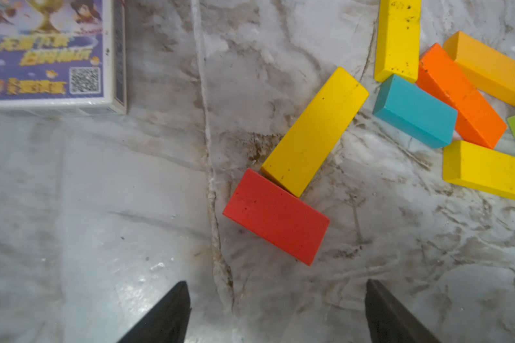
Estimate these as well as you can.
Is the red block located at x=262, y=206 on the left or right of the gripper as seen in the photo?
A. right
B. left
B.
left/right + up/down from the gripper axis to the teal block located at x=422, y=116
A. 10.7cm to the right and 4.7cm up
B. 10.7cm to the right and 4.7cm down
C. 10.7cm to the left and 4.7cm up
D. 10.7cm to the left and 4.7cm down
A.
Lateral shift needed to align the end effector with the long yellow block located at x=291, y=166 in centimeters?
0.6cm to the right.
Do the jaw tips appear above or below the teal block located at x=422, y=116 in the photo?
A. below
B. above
A.
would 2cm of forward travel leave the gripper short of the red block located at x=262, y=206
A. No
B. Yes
B.
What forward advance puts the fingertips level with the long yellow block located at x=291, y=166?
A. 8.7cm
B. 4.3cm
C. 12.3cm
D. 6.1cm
D.
